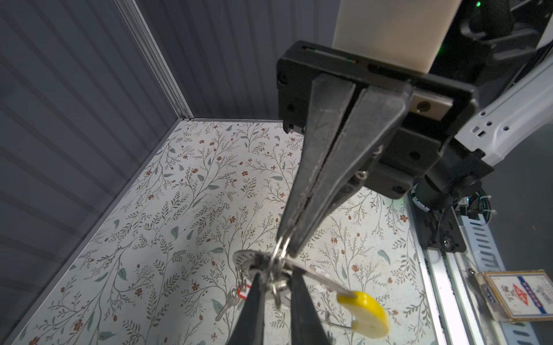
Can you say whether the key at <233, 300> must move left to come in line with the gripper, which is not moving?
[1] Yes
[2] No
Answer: 2
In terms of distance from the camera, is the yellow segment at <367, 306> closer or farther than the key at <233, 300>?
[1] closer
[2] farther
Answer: 1
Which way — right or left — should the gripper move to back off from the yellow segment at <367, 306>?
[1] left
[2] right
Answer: 1
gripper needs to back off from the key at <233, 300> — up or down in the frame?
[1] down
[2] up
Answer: 2
